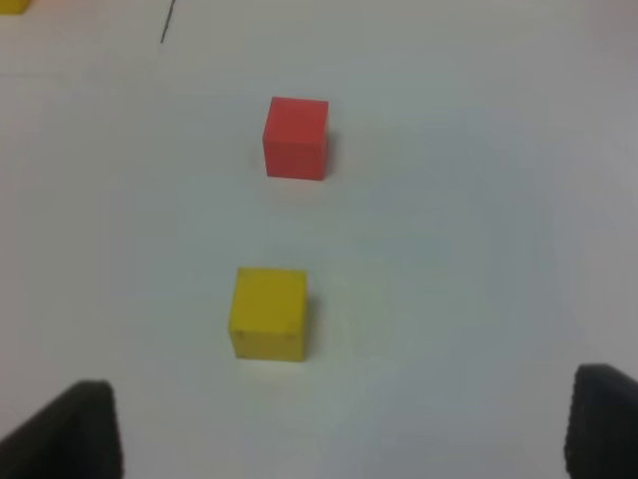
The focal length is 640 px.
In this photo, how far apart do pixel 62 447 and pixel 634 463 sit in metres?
0.09

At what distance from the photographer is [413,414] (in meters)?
0.37

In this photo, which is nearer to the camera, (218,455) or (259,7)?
(218,455)

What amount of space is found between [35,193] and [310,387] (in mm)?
246

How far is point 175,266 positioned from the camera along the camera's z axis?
16.88 inches

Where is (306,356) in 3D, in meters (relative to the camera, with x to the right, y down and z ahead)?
(-0.008, 0.071, 0.391)

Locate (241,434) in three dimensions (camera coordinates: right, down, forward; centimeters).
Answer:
(-4.3, 10.9, 36.2)

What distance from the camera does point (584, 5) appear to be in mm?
592

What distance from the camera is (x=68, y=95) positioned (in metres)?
0.53

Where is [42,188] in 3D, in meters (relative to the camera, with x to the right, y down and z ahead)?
(-0.198, -0.037, 0.467)

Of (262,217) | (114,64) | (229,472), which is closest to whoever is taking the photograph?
(229,472)

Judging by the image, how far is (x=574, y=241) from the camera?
441mm

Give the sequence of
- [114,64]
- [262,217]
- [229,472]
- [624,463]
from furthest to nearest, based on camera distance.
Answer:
[114,64] > [262,217] > [229,472] > [624,463]

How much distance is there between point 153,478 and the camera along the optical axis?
1.142ft

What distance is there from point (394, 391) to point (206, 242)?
6.33 inches

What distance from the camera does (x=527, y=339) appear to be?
0.40 meters

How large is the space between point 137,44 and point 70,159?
13.7cm

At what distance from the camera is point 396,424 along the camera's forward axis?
1.202ft

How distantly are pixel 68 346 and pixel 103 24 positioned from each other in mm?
317

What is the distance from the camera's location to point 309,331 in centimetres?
40.0

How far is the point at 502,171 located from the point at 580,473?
38.4cm

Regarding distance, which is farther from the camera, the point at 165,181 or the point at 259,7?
the point at 259,7

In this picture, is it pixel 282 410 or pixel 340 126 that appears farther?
pixel 340 126
